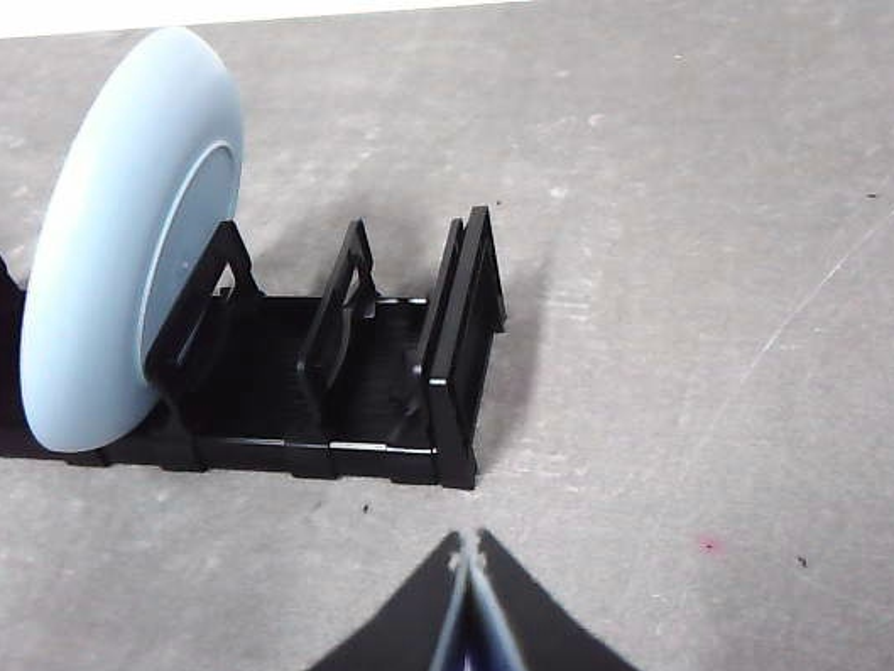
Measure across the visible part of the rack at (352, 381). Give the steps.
Real size ≈ 11.5 cm
Edges: (210, 240), (210, 467)
Apparent size = 467 - 240 = 227 px
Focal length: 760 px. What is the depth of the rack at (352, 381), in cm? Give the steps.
Distance = focal length * real size / apparent size = 760 * 11.5 / 227 = 38.5 cm
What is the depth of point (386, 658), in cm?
8.6
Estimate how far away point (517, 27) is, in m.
0.646
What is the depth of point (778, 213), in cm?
45.2
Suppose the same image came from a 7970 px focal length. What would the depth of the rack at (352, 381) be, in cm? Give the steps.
Distance = focal length * real size / apparent size = 7970 * 11.5 / 227 = 403.8 cm
